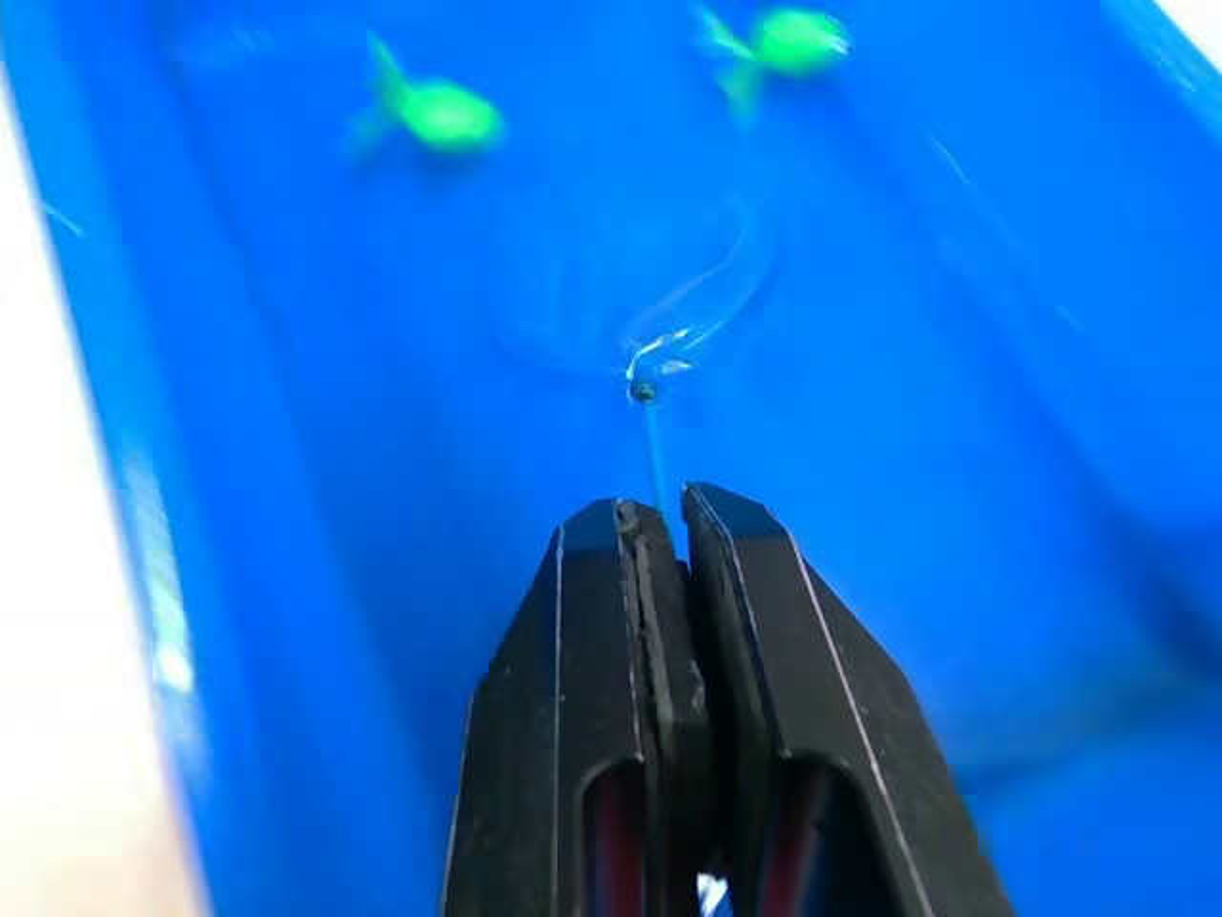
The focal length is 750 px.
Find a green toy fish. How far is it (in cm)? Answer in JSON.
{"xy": [455, 123], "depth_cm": 17.4}
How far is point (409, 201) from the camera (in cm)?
16.8
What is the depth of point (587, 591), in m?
0.068
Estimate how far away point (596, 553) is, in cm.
7.3
